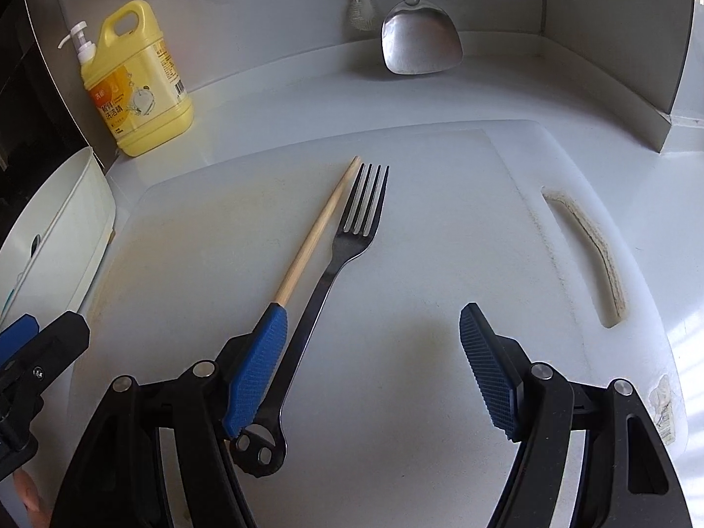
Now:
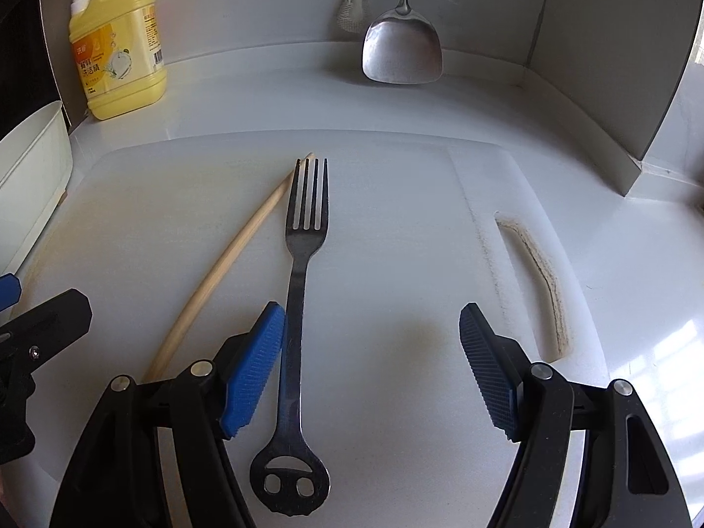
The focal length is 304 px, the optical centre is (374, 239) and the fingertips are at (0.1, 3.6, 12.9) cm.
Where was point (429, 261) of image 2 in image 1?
[486, 245]
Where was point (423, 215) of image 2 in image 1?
[473, 201]
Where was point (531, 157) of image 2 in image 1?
[564, 127]
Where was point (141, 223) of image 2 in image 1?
[197, 249]
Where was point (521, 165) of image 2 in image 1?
[556, 136]
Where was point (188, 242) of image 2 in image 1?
[248, 260]
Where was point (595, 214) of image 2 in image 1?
[633, 175]
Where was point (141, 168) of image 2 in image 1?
[188, 197]
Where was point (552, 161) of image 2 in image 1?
[585, 127]
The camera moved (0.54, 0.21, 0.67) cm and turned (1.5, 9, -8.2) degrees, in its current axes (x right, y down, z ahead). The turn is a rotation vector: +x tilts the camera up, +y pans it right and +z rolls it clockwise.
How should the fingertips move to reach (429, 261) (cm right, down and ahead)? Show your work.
Same point in image 1: (486, 245)
Lens distortion: small
Without the rotation = (486, 245) rotated by (-1.5, -9, 8.2) degrees = (432, 264)
Disparity in x = 432 - 429 = 3 px, too small to triangulate
Depth by eye ≈ 15.1 cm
Right of the camera = (x - centre x) · depth / focal length = (429 - 374) · 15.1 / 304 = 2.7 cm
Down from the camera = (y - centre y) · depth / focal length = (261 - 239) · 15.1 / 304 = 1.1 cm
From the fingertips = (right, down, depth) - fingertips = (2.7, 1.1, 15.1) - (0.1, 3.6, 12.9) = (2.6, -2.5, 2.2) cm
Between the fingers? no
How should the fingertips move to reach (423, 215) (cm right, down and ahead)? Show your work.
Same point in image 1: (473, 201)
Lens distortion: small
Without the rotation = (473, 201) rotated by (-1.5, -9, 8.2) degrees = (426, 221)
Disparity in y = 221 - 215 = 6 px, too small to triangulate
Depth by eye ≈ 17.2 cm
Right of the camera = (x - centre x) · depth / focal length = (423 - 374) · 17.2 / 304 = 2.8 cm
Down from the camera = (y - centre y) · depth / focal length = (215 - 239) · 17.2 / 304 = -1.4 cm
From the fingertips = (right, down, depth) - fingertips = (2.8, -1.4, 17.2) - (0.1, 3.6, 12.9) = (2.7, -5.0, 4.3) cm
Between the fingers? no
